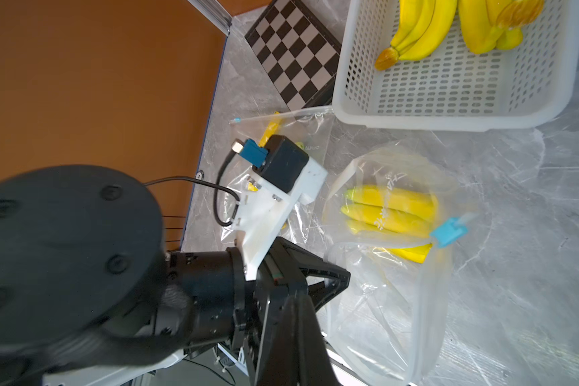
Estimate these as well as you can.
In this image, the depth of the white basket seen at (461, 91) is roughly 37 centimetres.
For a straight-on approach to the white basket seen at (461, 91), shift the end effector 26 centimetres to the right and 4 centimetres up.
